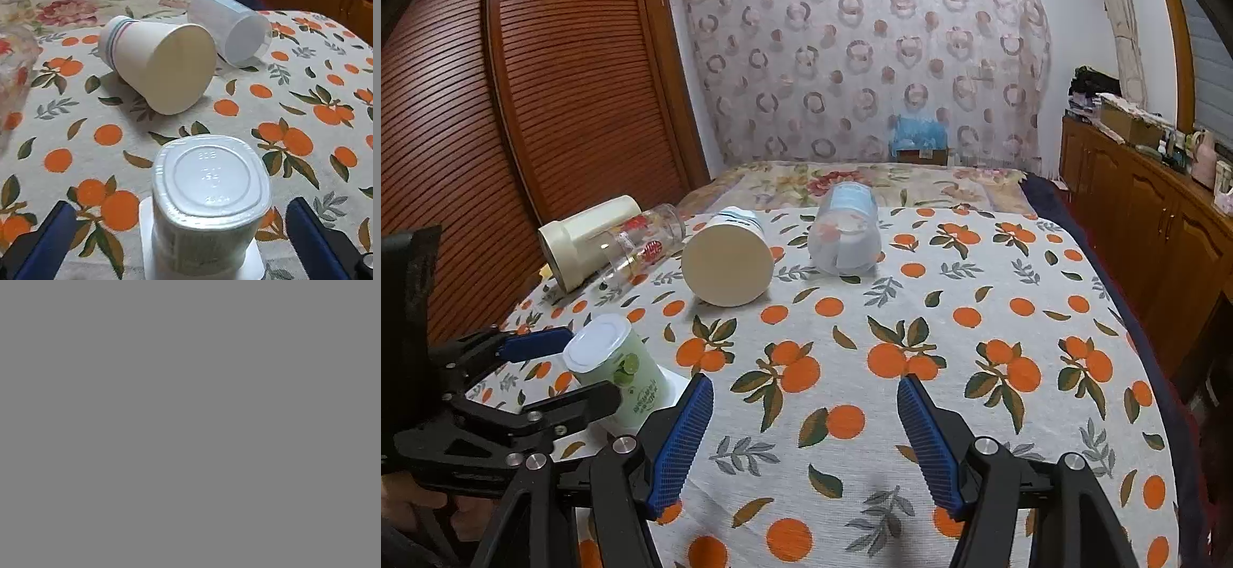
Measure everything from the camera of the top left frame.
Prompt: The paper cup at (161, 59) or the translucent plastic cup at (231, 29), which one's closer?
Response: the paper cup

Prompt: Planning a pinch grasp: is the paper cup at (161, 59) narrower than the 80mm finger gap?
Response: yes

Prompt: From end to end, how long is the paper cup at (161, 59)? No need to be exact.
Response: ~94mm

